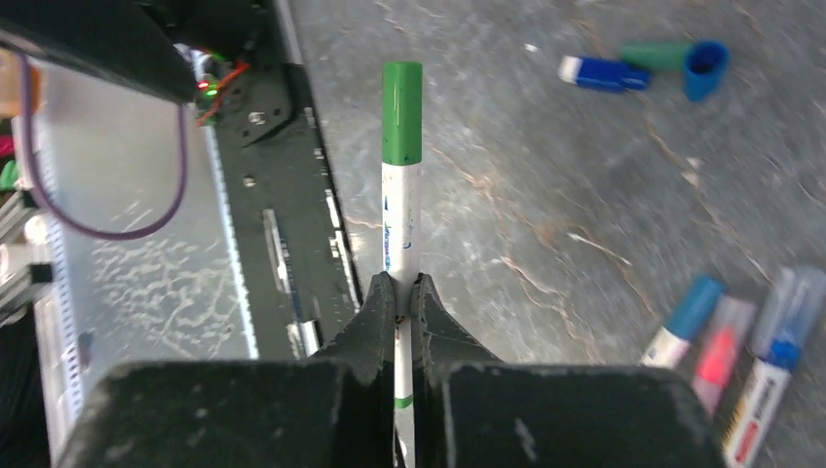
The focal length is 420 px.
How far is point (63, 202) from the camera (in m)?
0.562
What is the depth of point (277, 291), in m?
0.343
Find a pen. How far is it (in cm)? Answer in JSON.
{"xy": [669, 345], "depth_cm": 19.5}
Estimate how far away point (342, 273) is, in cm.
31.1
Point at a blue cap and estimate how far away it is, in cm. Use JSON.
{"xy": [695, 309], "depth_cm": 19.0}
